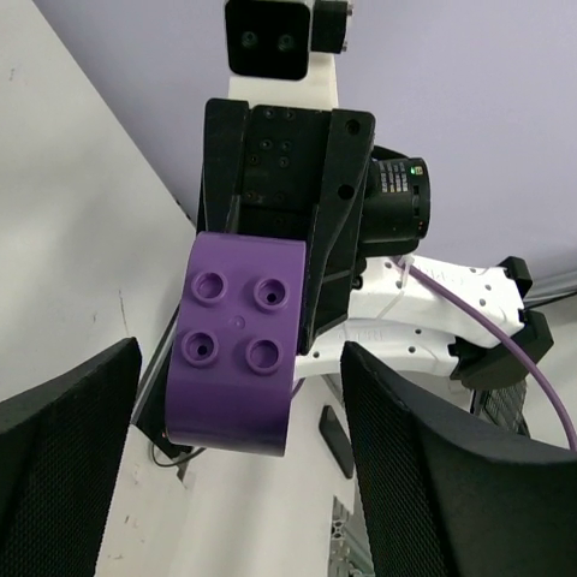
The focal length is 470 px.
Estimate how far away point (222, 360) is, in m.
0.137
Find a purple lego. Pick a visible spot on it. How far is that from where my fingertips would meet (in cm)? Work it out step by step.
Where the fingertips would meet: pixel (237, 347), depth ~ 14.9 cm
Purple lego: pixel (232, 360), depth ~ 13.7 cm
Ahead = object depth - fingertip depth = 13.7 - 14.9 = -1.2 cm
Right of the fingertips ~ -0.1 cm
Down from the fingertips ~ 0.2 cm
Straight-line distance = sqrt(ahead**2 + right**2 + down**2) = sqrt((-1.2)**2 + (-0.1)**2 + 0.2**2) = 1.2 cm
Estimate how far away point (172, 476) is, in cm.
54.7
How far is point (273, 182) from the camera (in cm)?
23.4
